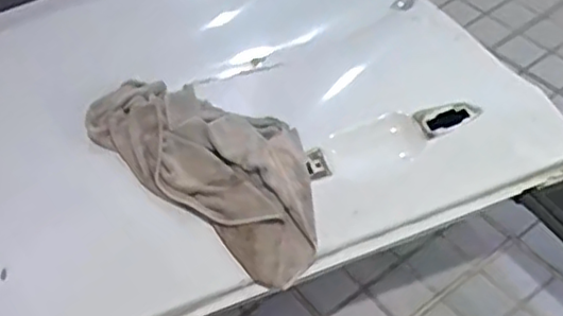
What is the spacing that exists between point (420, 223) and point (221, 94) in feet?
1.142

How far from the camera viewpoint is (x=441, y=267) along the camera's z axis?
107.8cm

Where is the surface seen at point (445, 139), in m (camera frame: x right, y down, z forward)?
(0.215, -0.024, 0.953)

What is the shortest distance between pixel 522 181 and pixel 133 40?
2.909 feet

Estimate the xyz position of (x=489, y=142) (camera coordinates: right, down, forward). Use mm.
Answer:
(272, -20, 954)

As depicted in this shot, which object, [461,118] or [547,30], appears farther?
[547,30]

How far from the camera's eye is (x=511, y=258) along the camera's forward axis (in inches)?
42.52

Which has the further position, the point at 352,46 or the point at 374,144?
the point at 352,46

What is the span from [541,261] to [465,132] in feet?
0.872

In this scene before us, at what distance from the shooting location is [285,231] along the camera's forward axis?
34.76 inches

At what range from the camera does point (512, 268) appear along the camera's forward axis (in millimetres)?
1068

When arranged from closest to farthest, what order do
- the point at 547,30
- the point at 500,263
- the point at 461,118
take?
the point at 461,118 → the point at 500,263 → the point at 547,30

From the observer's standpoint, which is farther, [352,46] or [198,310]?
[352,46]

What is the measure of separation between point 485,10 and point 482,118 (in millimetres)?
619

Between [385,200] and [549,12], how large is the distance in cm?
81.7

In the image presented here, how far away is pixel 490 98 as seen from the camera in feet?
3.243

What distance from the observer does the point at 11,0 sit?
1.411m

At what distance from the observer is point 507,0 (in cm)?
155.0

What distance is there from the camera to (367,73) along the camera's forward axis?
115.2 cm

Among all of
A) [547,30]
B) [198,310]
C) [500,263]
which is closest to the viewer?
[198,310]

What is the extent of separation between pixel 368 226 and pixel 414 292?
0.202 metres

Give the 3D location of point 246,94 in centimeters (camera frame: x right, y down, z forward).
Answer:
(-5.2, -9.6, 108.8)

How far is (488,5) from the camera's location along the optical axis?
1.525 meters
